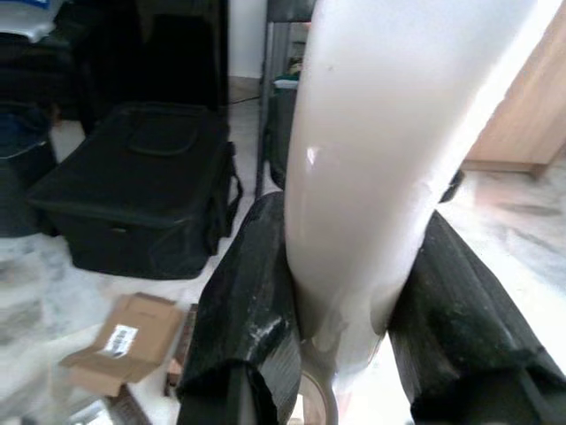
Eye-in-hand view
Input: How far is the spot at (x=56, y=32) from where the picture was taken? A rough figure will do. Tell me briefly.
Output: Somewhere near 33 inches.
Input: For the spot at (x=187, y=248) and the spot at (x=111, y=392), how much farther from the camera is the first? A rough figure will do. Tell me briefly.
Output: 7 inches farther.
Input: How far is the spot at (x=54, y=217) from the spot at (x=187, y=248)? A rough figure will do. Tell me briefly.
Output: Estimated: 12 inches.
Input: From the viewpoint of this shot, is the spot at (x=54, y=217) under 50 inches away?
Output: yes
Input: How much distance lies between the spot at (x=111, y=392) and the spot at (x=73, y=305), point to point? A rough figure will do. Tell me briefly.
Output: Approximately 11 inches.
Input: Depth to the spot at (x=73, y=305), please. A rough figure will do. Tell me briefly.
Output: Roughly 34 inches.
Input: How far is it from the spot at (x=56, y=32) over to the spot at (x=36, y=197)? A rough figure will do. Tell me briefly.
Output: Just about 16 inches.
